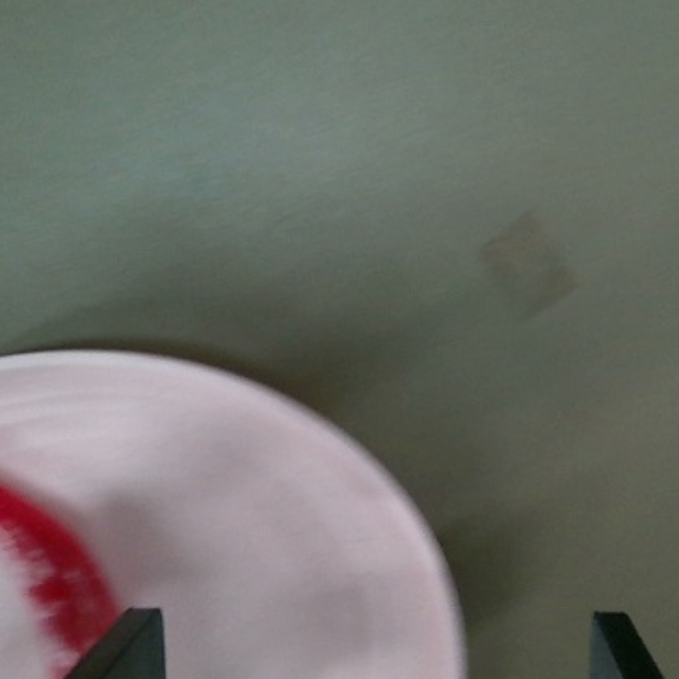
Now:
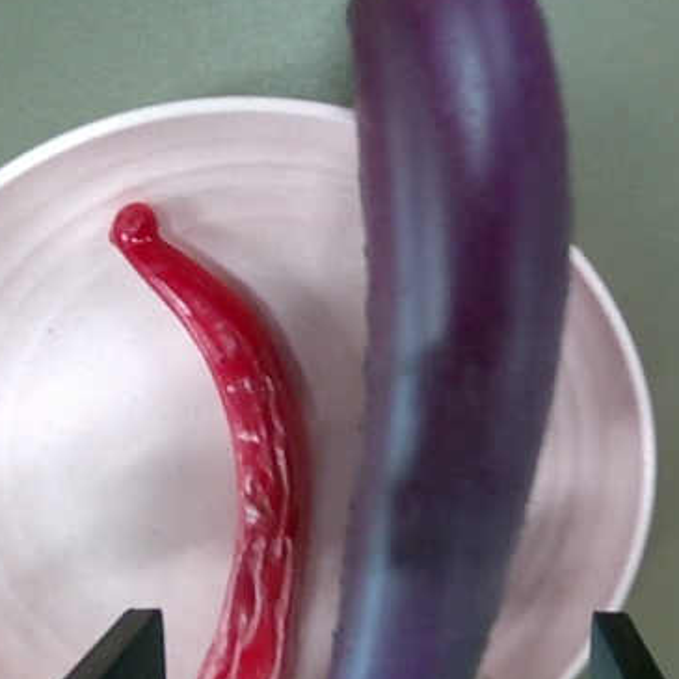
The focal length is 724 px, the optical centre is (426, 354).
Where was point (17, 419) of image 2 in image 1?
out of view
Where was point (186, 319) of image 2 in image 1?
[4, 544]
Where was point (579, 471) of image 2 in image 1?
[400, 653]
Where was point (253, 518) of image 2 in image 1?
out of view
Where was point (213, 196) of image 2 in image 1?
[31, 426]
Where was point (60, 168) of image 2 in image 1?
out of view
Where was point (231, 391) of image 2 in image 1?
[49, 612]
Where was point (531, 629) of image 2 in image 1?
out of view
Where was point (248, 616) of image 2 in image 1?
out of view
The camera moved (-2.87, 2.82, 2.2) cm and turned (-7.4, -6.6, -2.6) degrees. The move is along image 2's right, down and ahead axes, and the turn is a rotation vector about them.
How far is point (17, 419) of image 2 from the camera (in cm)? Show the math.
In image 1: out of view, so can't triangulate
Depth by eye ~ 18.4 cm
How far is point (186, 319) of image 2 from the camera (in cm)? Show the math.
In image 1: (4, 544)
Lens distortion: small
Without the rotation = (4, 544) rotated by (7.4, 6.6, 2.6) degrees = (112, 423)
Disparity in y = 423 - 319 = 104 px
Pixels from centre = 423 - 354 = 69 px
Depth = (focal length * move down - pixels from centre * move ahead) / disparity = (724 * 2.82 - 69 * 2.2) / 104 = (2041.68 - 151.8) / 104 = 1889.88 / 104 = 18.2 cm
